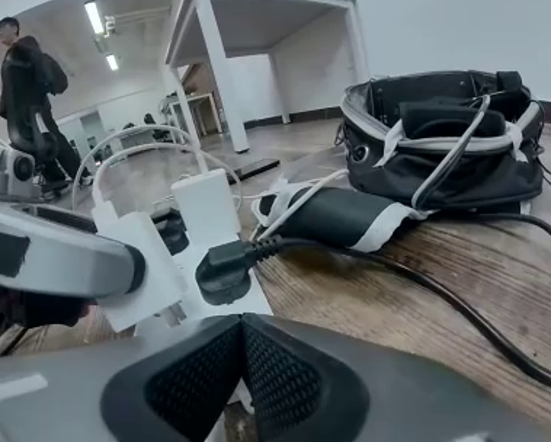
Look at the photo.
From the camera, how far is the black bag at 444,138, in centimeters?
16.4 cm from the camera.

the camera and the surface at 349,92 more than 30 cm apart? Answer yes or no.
yes

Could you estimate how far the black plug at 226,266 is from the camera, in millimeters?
That's 128 mm.

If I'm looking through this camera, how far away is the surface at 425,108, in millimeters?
It's roughly 199 mm from the lens.

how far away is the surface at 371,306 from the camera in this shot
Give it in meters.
Approximately 0.147 m.

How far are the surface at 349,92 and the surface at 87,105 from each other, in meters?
The distance is about 6.917 m.

